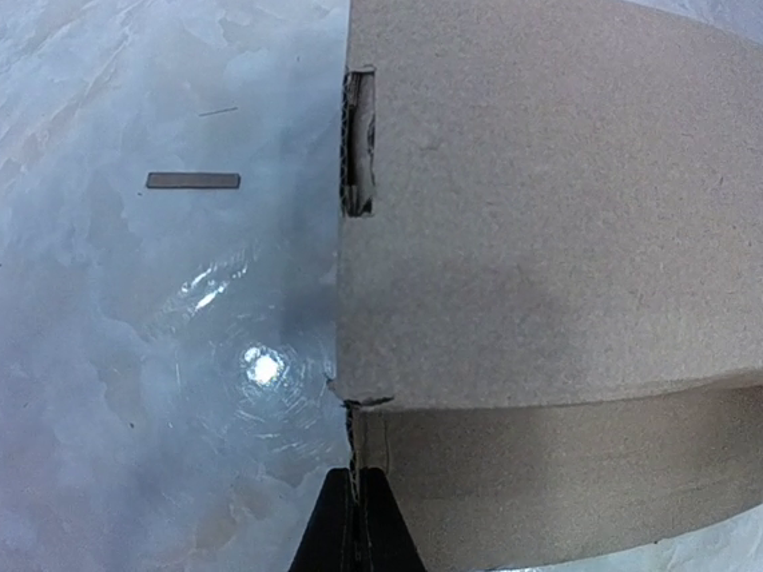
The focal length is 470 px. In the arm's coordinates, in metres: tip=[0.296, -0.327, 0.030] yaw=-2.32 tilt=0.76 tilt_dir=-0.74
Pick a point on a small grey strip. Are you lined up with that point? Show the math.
Small grey strip: at (161, 178)
Spot straight below the gripper: (354, 471)
Gap right in the image ≈ -0.058 m
Gap up in the image ≈ 0.084 m
Image right, in the arm's axes = (cos(yaw), sin(yaw)) = (cos(-2.32), sin(-2.32)) = (-0.681, -0.732)
Image up, in the arm's axes = (-sin(yaw), cos(yaw)) = (0.732, -0.681)
Move = gap right × image right + gap up × image up = -0.058 × (-0.681, -0.732) + 0.084 × (0.732, -0.681) = (0.101, -0.015) m
Goal = tip + move = (0.296, -0.327) + (0.101, -0.015) = (0.397, -0.342) m
Length of the move = √(0.101² + (-0.015)²) = 0.102 m
Lined up (within 0.02 m)? 0.102 ≥ 0.02, so no
